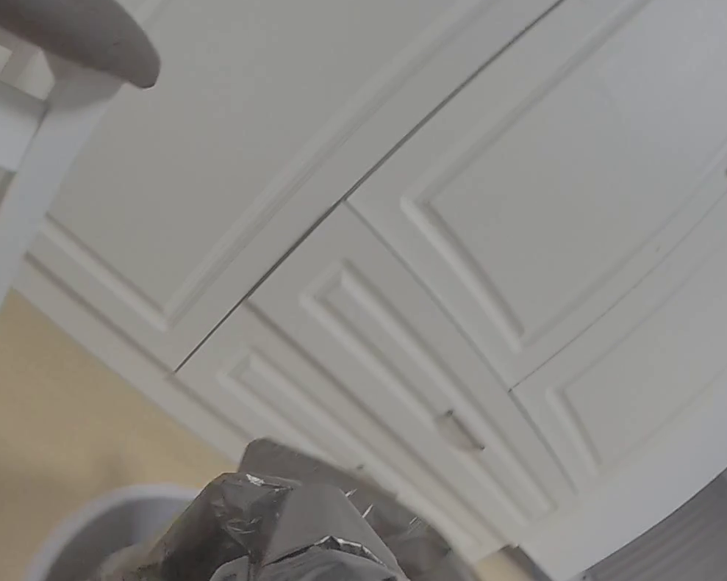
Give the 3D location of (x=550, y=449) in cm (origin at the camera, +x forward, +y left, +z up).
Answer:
(67.1, -36.5, -27.6)

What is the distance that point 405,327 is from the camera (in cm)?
54.7

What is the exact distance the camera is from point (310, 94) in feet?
1.471

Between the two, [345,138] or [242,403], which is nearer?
[345,138]

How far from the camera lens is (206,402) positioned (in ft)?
1.837

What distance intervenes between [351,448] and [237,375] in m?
0.234

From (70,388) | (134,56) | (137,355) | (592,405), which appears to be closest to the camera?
(134,56)

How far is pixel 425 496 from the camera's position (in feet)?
2.202

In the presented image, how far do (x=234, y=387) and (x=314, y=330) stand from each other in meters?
0.162

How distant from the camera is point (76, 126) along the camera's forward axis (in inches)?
6.06

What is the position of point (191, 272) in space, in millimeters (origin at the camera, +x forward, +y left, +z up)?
(491, 232, 32)

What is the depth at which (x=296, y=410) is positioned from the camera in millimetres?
581

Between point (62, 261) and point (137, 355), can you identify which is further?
point (137, 355)

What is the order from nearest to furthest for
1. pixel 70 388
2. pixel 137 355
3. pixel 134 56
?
pixel 134 56
pixel 70 388
pixel 137 355

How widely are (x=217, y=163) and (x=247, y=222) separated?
0.278 feet

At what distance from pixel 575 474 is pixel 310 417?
56.5cm

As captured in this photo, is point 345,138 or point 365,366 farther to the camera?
point 365,366

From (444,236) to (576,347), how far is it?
0.300m

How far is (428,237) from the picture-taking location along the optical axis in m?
0.521

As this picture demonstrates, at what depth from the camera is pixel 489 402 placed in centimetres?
60.5

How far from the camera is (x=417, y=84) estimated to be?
462 millimetres

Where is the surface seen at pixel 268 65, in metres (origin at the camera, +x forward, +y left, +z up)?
(0.430, 0.098, 0.276)

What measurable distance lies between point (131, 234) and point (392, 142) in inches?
14.20
